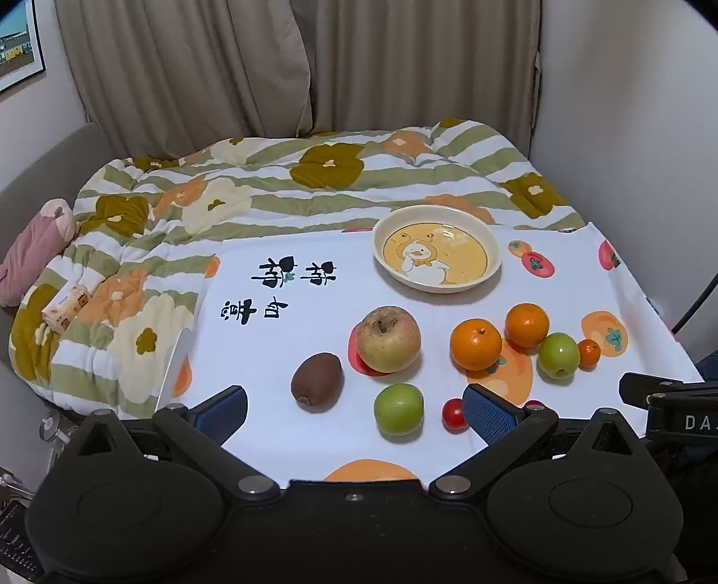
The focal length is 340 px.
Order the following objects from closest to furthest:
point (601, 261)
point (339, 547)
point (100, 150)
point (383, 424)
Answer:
point (339, 547), point (383, 424), point (601, 261), point (100, 150)

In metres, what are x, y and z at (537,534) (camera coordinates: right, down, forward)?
(0.031, 0.038, 0.041)

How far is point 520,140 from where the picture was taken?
1.320 m

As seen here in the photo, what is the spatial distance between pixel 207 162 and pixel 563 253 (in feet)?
4.574

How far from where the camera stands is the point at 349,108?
4.175 ft

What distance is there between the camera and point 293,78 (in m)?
1.038

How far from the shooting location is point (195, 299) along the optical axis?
74.8cm

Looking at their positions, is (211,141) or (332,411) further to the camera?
(211,141)

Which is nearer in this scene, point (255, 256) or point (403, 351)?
point (403, 351)

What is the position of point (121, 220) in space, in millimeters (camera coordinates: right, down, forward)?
(-820, -323, 941)

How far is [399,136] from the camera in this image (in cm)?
120.8

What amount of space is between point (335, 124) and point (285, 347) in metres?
1.274

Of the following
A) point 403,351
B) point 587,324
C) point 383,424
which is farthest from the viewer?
point 587,324

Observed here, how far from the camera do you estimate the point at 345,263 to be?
51.1 centimetres

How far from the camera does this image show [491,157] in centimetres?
105.3

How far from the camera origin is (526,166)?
100.3cm

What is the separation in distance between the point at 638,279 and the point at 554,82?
88.6 cm

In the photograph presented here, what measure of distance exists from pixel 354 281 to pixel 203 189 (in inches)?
34.22

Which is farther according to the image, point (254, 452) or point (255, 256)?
point (255, 256)

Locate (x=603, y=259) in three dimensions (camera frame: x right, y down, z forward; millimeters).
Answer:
(445, -94, 470)

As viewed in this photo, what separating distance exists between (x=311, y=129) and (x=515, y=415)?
145.2 centimetres

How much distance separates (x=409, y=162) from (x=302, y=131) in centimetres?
52.6

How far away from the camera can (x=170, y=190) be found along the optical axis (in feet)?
3.584
